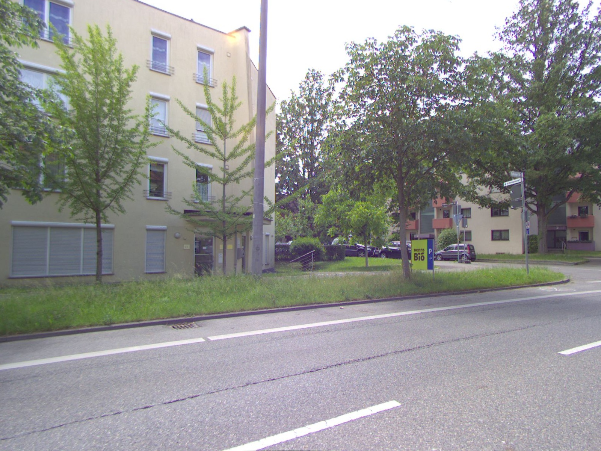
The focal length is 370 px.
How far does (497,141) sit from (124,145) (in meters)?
13.0

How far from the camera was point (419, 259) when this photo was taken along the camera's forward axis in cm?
1310

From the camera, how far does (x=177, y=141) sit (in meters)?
17.6

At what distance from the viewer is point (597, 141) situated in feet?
102

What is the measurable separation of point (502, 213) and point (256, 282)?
134ft

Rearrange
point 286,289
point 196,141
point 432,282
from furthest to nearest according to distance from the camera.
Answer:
point 196,141
point 432,282
point 286,289

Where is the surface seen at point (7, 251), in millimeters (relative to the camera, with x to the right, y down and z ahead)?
(-11001, 946, 13589)

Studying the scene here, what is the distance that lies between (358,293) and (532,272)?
874cm

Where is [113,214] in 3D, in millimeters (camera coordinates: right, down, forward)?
(-8089, -444, 15817)

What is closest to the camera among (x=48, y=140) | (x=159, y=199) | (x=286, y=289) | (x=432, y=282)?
(x=48, y=140)

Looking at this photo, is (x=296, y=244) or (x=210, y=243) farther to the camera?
(x=296, y=244)

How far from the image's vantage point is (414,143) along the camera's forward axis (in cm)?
975

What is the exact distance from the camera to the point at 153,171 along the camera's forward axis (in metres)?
19.2

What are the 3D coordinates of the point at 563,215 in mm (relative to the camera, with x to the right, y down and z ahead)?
(30185, -1065, 43247)

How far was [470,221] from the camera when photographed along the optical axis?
45.9 meters

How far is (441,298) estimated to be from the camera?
9893 mm

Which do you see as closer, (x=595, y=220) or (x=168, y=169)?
(x=168, y=169)

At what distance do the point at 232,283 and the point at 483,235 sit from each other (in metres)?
41.9

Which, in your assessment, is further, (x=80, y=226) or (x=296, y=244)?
(x=296, y=244)

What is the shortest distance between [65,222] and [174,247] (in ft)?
14.9

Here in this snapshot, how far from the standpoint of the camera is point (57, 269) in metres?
14.6

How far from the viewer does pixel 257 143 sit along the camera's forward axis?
36.6 feet

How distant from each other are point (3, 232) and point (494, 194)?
149 ft
